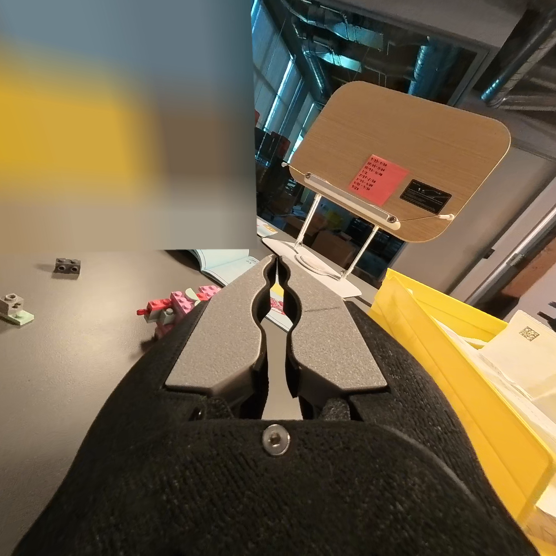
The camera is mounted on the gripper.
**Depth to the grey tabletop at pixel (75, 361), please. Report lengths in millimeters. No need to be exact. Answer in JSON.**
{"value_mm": 146}

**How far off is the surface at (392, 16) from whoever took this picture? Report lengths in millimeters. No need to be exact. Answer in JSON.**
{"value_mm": 2128}

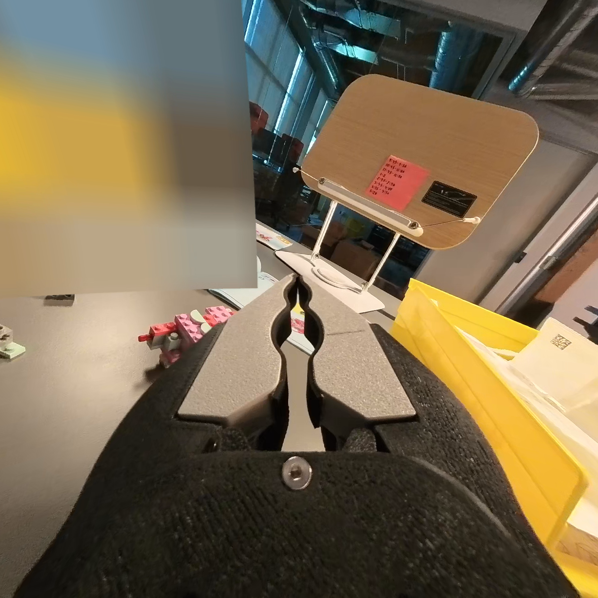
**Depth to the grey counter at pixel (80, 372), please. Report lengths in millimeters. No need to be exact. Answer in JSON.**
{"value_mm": 158}

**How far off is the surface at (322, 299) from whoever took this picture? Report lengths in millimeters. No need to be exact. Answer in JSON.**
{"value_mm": 111}

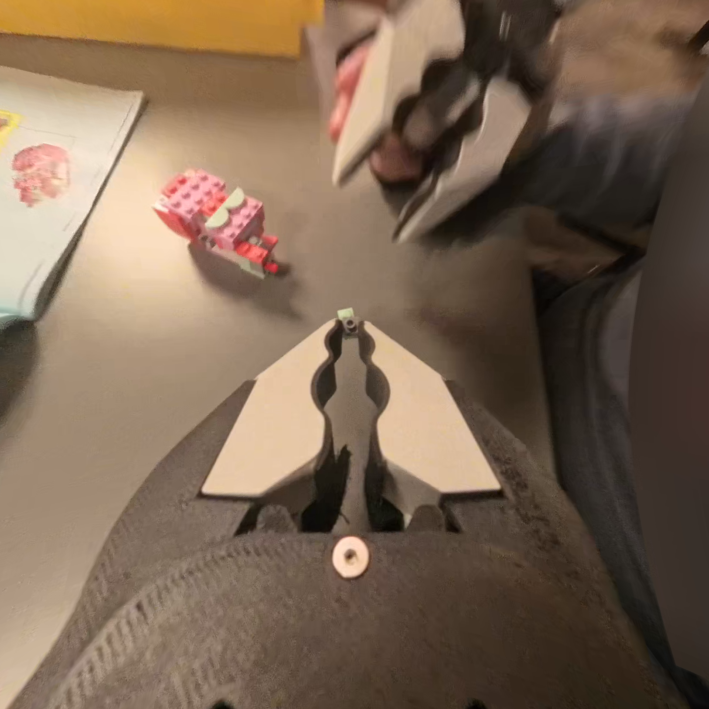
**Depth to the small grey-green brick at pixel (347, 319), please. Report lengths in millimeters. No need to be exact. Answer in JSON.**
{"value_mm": 144}

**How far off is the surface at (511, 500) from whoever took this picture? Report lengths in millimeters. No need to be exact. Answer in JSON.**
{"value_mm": 63}

